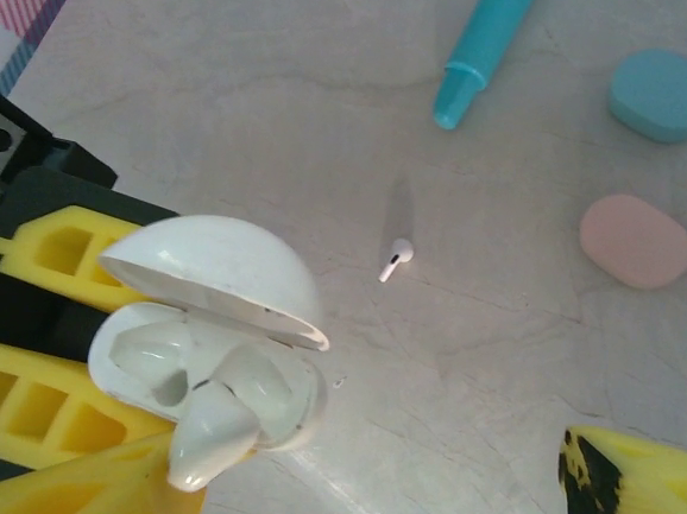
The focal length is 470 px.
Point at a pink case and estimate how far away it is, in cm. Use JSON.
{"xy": [636, 241], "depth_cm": 25.6}
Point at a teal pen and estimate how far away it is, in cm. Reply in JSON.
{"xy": [481, 43], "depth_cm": 30.7}
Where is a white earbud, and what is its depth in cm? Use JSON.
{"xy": [214, 426], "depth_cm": 7.8}
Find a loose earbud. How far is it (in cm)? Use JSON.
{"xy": [396, 253], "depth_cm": 31.5}
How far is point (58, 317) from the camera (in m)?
0.137
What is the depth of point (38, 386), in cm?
9.5
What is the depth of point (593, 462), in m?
0.079
